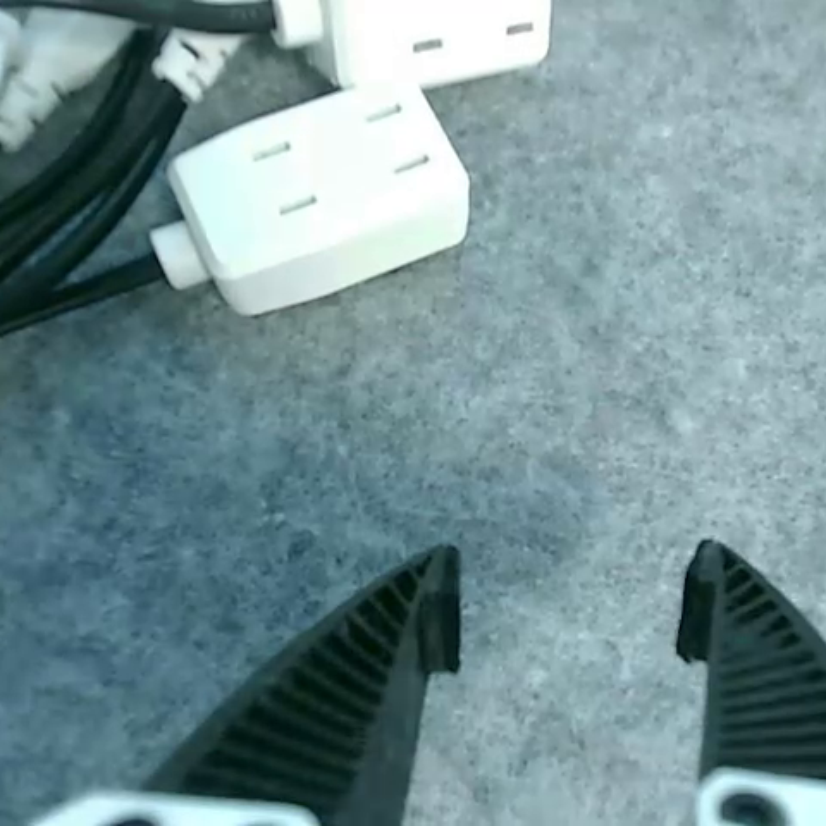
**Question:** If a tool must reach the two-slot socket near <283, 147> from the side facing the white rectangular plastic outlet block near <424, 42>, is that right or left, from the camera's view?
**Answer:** Right.

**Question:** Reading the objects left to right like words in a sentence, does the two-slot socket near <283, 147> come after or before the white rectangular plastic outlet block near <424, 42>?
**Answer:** Before.

